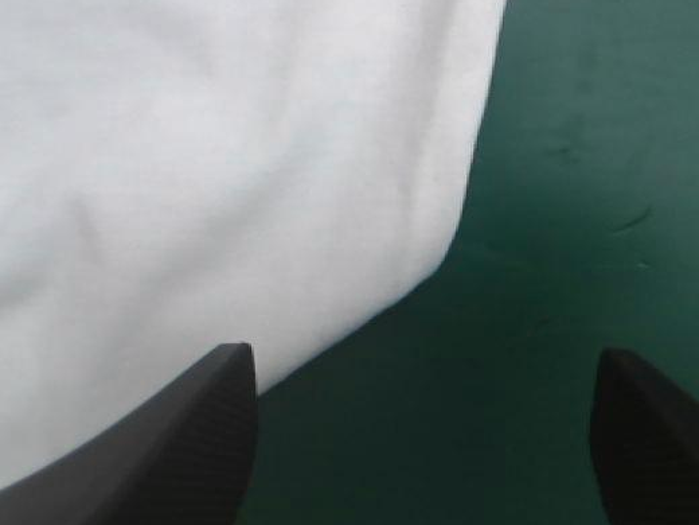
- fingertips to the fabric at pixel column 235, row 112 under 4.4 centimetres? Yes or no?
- No.
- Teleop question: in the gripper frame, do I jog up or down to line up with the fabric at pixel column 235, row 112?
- Up.
